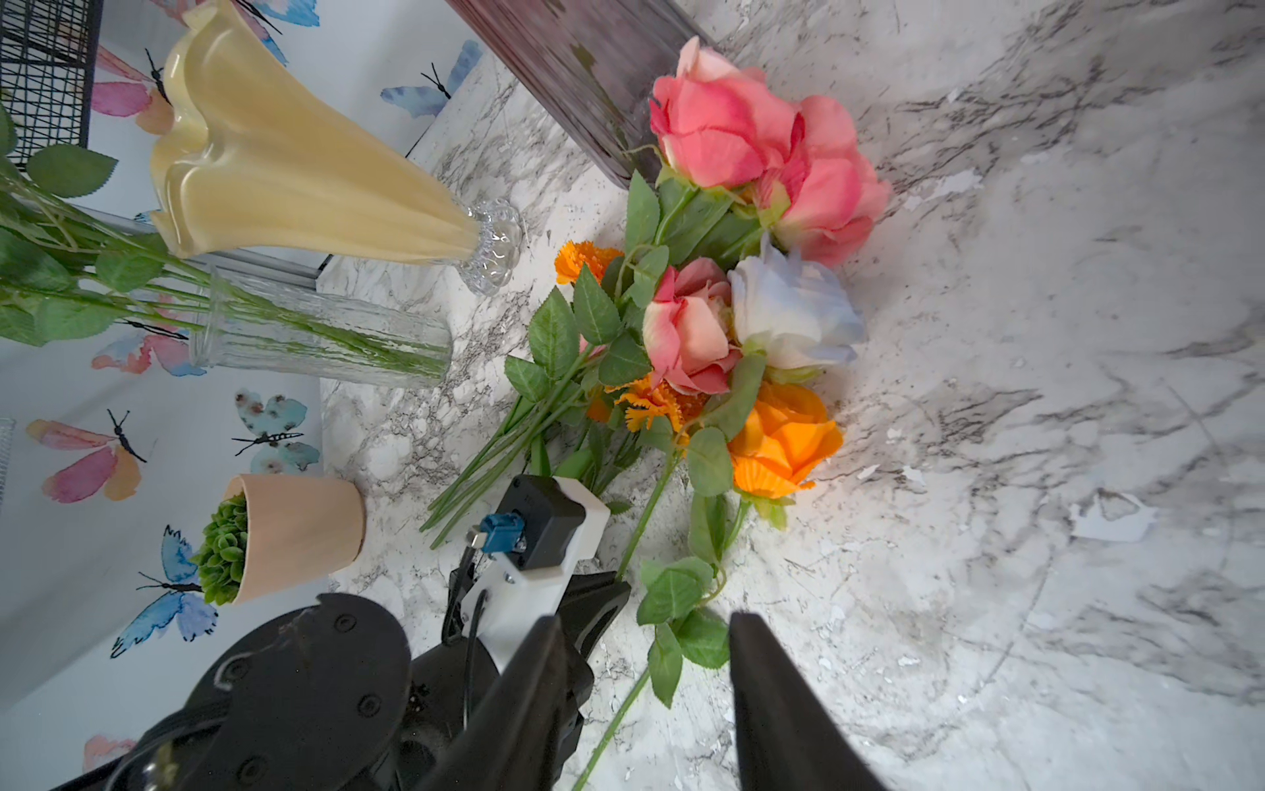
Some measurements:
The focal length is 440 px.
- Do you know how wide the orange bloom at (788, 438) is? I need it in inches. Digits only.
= 1.5
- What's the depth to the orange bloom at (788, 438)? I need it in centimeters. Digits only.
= 21.2
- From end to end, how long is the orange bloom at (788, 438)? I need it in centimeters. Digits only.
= 5.7
